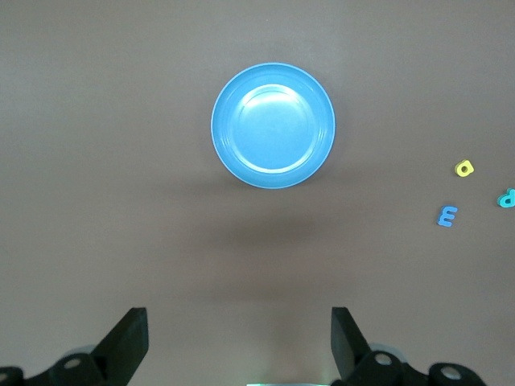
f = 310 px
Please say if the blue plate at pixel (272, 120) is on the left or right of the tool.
Looks like right.
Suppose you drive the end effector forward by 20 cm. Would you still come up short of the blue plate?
yes
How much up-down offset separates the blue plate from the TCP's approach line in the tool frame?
Estimate: 15.6 cm up.
